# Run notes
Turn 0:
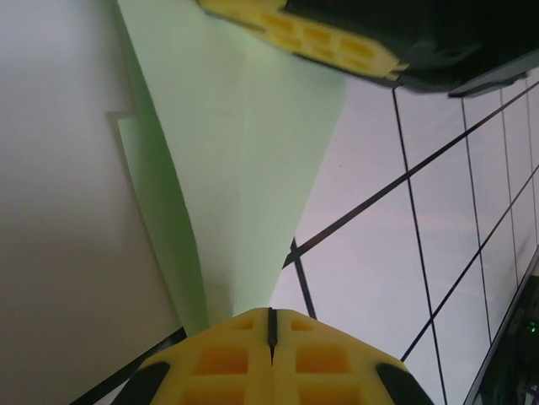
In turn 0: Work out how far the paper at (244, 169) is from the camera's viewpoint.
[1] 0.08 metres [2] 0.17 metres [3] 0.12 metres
3
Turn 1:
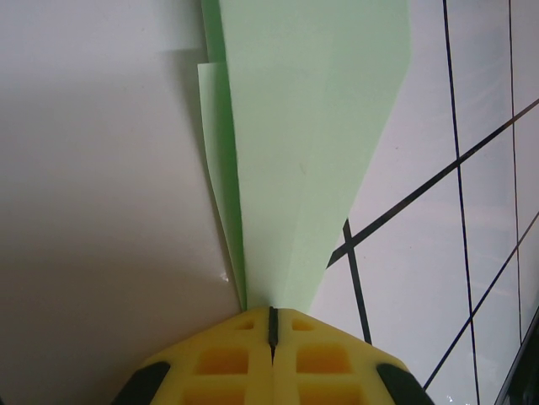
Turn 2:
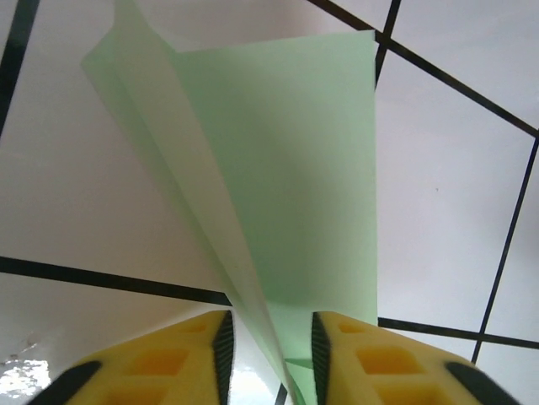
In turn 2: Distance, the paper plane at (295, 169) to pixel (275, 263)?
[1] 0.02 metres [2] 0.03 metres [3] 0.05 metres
2
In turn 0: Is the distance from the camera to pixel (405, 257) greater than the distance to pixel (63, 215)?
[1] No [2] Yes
2
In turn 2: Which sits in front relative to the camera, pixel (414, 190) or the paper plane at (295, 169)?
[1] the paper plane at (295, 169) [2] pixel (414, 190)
1
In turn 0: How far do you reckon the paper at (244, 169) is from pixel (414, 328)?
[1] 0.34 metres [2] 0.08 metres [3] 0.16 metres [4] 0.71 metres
3
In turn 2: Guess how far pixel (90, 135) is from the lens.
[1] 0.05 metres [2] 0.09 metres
2
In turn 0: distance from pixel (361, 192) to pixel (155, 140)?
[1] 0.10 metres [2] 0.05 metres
1
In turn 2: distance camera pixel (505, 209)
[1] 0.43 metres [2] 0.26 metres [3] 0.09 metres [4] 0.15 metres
4
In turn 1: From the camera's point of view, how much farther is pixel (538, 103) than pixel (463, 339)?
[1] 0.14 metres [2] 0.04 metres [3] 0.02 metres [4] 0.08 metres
4
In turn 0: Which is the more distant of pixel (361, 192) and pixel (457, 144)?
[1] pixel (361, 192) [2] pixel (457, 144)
2
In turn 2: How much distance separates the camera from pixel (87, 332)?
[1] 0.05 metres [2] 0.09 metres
2
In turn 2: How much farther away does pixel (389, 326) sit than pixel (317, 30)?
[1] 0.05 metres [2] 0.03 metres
2
